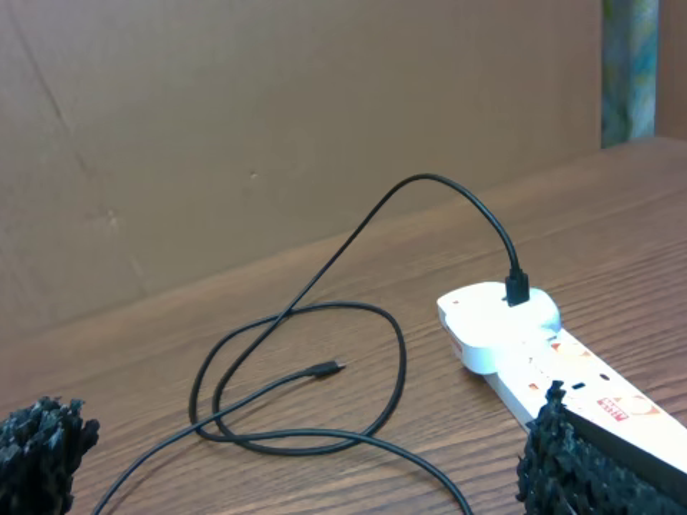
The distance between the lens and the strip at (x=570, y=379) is 289 millimetres.
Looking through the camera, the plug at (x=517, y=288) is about 310 millimetres away.
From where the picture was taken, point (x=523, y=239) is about 501 millimetres away.
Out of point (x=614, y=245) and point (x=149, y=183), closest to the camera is point (x=614, y=245).
